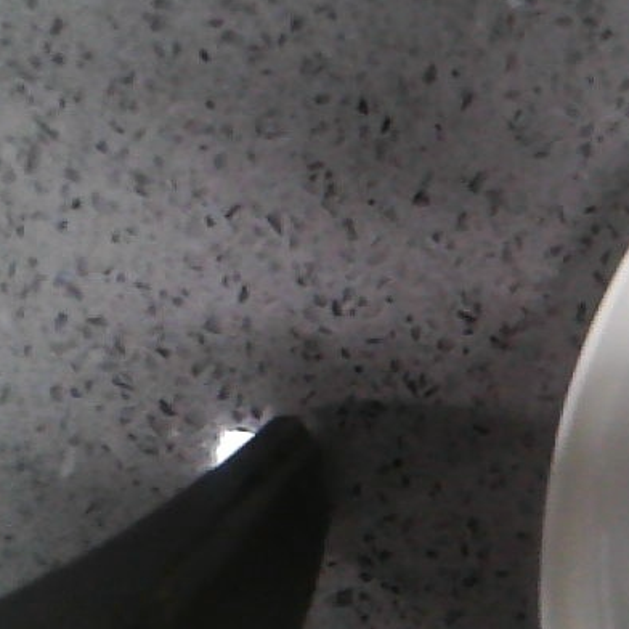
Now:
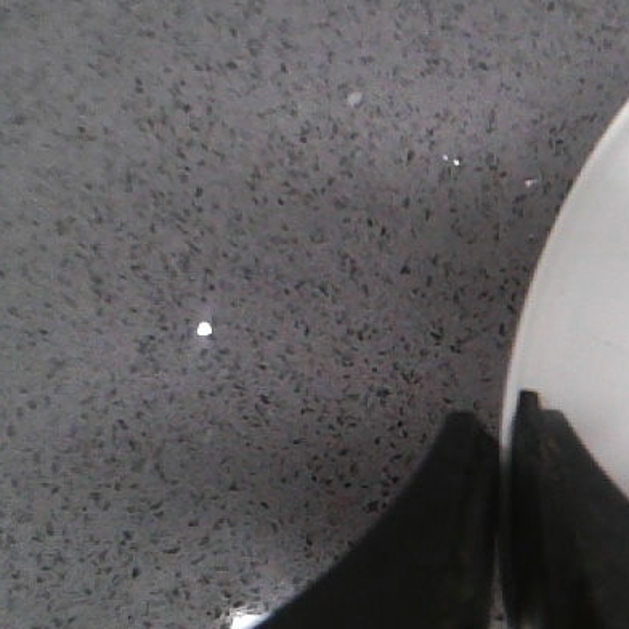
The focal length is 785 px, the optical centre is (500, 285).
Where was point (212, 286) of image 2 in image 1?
[75, 201]
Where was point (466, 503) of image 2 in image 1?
on the gripper
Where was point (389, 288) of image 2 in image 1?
[390, 226]
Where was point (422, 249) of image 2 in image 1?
[453, 160]
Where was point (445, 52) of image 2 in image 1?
out of view
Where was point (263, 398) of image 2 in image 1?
[165, 407]
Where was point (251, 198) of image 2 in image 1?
[145, 41]
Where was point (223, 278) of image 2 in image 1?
[95, 188]
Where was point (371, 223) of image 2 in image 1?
[363, 106]
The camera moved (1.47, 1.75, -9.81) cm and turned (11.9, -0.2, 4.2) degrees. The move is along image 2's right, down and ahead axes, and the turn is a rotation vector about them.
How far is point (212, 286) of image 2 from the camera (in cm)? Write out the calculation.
Match in image 1: (75, 201)
Lens distortion: small
Without the rotation = (75, 201) rotated by (-11.9, 0.2, -4.2) degrees = (78, 396)
Disparity in x = 78 − 212 = -134 px
Pixels from centre = 78 − 500 = -422 px
Depth = (focal length × move right − pixels from centre × move ahead) ÷ disparity = (785 × 1.47 − (-422) × (-9.81)) ÷ (-134) = (1153.95 − 4139.82) ÷ (-134) = -2985.87 ÷ (-134) = 22.3 cm
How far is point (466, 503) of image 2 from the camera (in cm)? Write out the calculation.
Match in image 1: it moves with the camera, so can't triangulate
Estimated depth ≈ 9.1 cm
